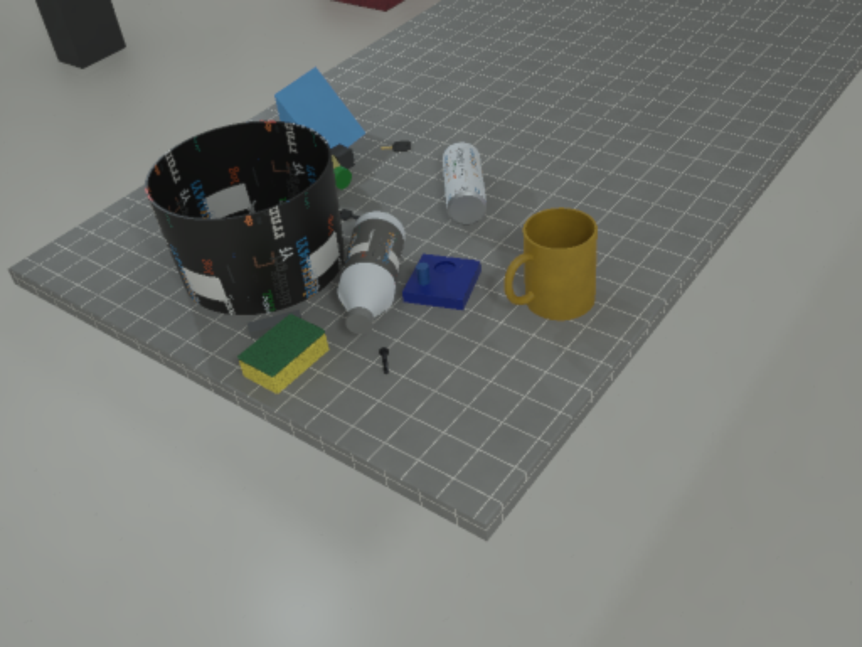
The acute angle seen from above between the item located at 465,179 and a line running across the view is 88°.
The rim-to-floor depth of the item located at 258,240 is 13.8cm.
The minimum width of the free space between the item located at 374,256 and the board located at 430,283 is 0.9cm.
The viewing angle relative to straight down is 49°.
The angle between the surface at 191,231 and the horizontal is 88°.
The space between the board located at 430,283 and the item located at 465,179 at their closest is 8.2cm.
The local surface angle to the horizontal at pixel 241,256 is 87°.
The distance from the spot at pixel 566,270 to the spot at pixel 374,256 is 22.6cm.
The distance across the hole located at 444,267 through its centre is 2.7cm.
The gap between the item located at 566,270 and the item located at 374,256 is 13.2cm.
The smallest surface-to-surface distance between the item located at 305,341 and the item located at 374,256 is 2.5cm.
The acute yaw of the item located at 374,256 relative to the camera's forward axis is 10°.
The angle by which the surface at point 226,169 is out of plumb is 3°.
